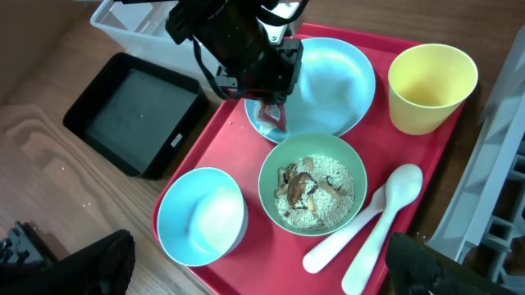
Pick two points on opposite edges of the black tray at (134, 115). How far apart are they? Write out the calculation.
Real span ≈ 19.7 cm
Opposite edges: (104, 156), (166, 68)
Apparent span = √((166 − 104)² + (156 − 68)²) = 108 px
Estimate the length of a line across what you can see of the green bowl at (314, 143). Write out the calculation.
Real span ≈ 11.8 cm
Opposite edges: (312, 133), (312, 236)
Apparent span = 236 − 133 = 103 px
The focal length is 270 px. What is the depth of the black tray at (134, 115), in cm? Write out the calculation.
Distance = focal length × real span ÷ apparent span = 270 × 19.7 ÷ 108 = 49.2 cm
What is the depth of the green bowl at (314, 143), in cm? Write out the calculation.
Distance = focal length × real span ÷ apparent span = 270 × 11.8 ÷ 103 = 30.9 cm
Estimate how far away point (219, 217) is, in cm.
36.1
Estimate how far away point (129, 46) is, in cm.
51.8
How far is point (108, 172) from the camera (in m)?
0.470
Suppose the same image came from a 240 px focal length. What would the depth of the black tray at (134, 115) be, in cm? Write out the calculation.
Distance = focal length × real span ÷ apparent span = 240 × 19.7 ÷ 108 = 43.8 cm
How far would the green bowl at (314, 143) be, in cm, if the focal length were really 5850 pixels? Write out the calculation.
Distance = focal length × real span ÷ apparent span = 5850 × 11.8 ÷ 103 = 670.2 cm
